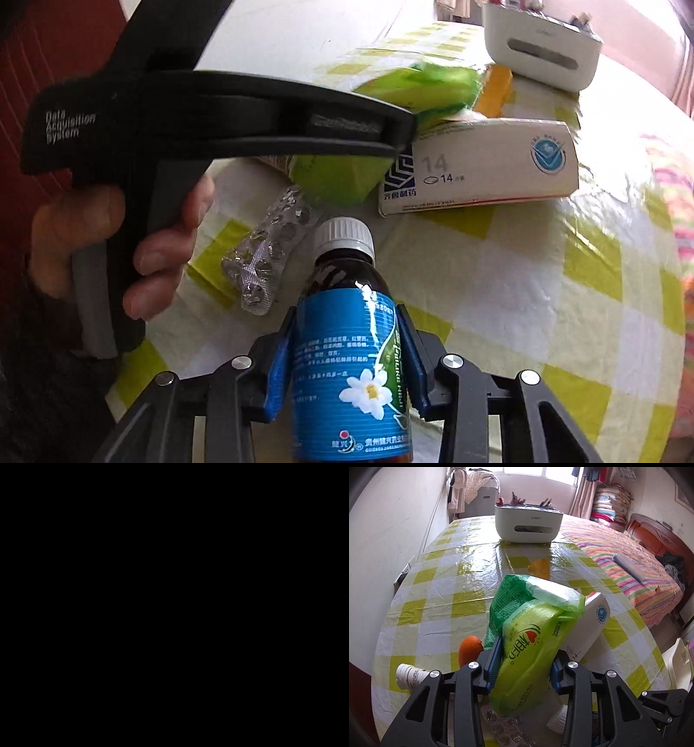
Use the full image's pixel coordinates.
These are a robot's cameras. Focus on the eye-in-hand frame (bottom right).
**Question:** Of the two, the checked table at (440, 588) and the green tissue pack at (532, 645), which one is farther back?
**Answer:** The checked table.

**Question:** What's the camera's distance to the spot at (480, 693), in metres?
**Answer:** 0.064 m.

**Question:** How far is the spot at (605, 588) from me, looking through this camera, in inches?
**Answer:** 10.6 in.

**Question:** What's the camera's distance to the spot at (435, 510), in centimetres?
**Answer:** 67.6 cm.

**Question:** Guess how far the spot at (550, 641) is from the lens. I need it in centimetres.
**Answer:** 8.9 cm.

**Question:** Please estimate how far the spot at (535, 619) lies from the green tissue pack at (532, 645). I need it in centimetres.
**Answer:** 1.8 cm.

